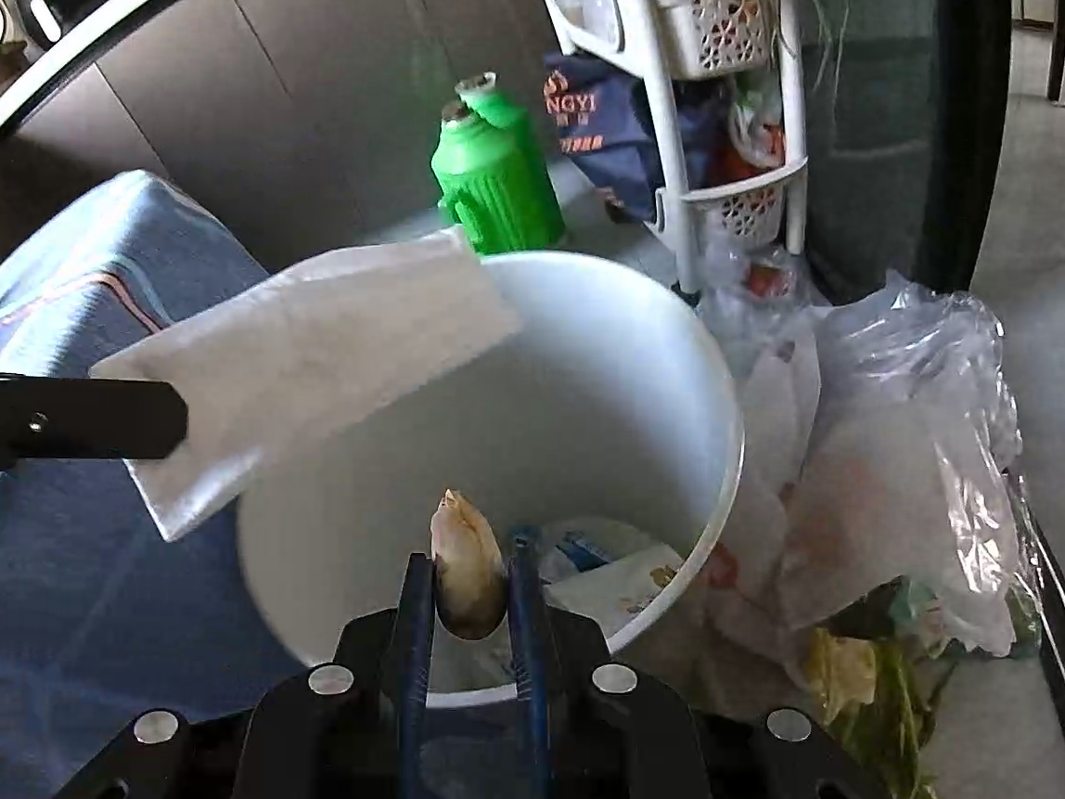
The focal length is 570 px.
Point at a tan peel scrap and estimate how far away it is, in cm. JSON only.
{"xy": [468, 566], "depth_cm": 11.9}
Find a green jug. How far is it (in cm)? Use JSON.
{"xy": [495, 181], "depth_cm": 75.1}
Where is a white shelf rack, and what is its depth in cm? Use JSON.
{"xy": [709, 28], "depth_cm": 47.7}
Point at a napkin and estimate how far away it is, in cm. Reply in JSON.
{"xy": [320, 362], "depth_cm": 15.0}
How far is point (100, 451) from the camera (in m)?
0.111
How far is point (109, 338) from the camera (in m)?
0.187
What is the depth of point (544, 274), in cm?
24.9
